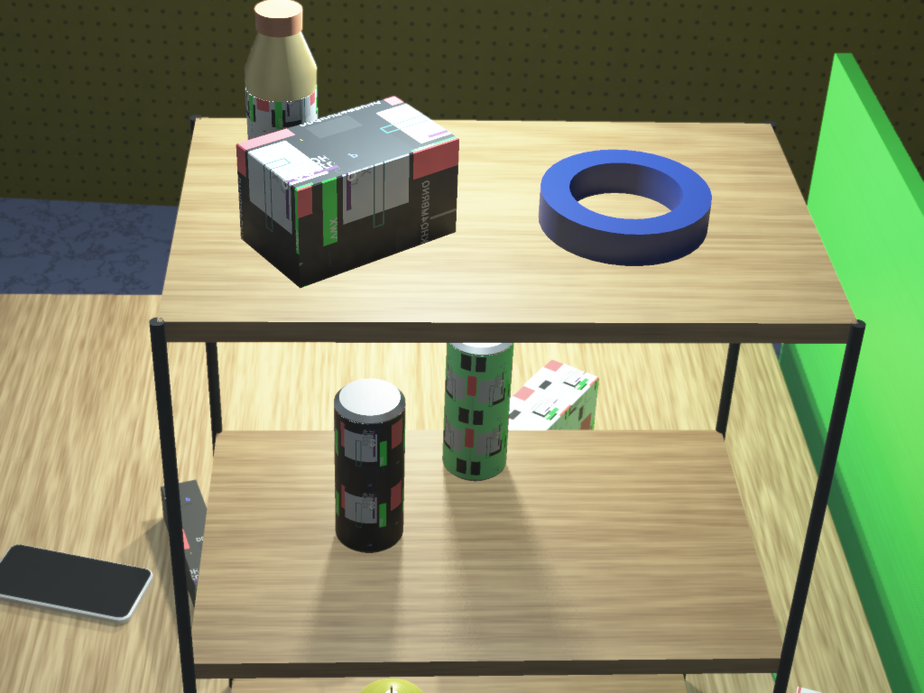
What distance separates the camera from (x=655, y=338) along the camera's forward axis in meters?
0.99

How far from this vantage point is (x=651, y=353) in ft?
6.60

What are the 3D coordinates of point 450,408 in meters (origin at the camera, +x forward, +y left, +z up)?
(1.281, 0.009, -0.049)

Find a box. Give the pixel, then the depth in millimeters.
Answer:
(347, 189), 990 millimeters

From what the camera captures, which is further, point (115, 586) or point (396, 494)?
point (115, 586)

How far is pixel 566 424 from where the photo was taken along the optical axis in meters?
1.67

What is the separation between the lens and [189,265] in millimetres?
1023

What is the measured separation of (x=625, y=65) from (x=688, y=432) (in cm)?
244.7

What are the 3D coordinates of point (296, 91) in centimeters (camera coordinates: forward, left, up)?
(103.8, 10.7, 16.5)

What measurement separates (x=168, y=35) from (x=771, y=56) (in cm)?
139.0

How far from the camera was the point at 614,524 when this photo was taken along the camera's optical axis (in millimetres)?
1278

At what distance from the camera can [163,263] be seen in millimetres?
3760

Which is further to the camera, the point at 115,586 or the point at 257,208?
the point at 115,586

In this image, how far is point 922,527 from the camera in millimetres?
1616

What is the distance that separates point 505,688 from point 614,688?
0.10 metres

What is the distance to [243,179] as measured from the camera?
101.9cm

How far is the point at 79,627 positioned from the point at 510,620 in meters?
0.58

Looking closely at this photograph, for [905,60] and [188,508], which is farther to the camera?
[905,60]
